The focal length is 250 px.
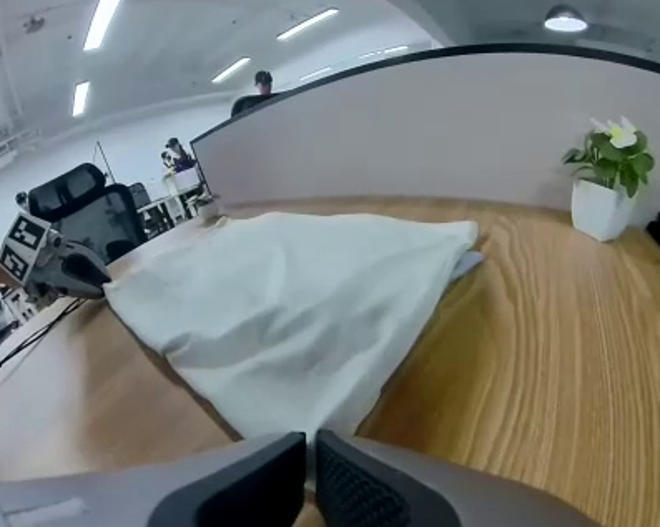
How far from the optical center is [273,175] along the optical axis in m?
0.660

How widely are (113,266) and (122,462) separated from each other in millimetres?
627

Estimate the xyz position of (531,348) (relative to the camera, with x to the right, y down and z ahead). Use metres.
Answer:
(0.132, 0.050, 0.134)

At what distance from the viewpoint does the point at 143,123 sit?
14.266 ft

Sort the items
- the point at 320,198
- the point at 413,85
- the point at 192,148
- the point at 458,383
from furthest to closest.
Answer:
the point at 192,148, the point at 320,198, the point at 413,85, the point at 458,383

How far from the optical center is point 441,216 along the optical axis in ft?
1.185

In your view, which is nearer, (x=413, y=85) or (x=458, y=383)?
(x=458, y=383)

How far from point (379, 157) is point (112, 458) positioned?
559mm

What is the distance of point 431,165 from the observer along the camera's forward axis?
1.425ft

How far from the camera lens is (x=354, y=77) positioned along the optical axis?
42.6cm

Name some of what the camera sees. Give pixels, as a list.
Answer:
- cloth [283, 313]

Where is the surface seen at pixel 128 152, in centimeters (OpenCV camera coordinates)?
(-400.7, -245.2, 417.8)

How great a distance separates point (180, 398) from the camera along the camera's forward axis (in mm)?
138

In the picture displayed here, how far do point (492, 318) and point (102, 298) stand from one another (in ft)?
1.769

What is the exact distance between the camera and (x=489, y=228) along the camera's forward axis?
301 mm

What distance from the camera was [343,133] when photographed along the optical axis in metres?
0.499

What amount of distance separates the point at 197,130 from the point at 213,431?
6.753m

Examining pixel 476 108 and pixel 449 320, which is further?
pixel 476 108
